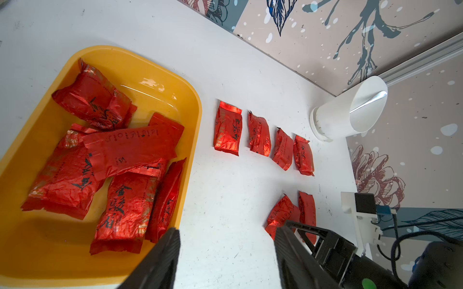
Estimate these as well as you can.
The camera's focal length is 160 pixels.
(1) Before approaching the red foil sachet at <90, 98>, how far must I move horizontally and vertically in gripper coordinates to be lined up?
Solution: 165 millimeters to the left, then 43 millimeters up
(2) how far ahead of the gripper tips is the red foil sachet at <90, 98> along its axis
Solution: 132 millimeters
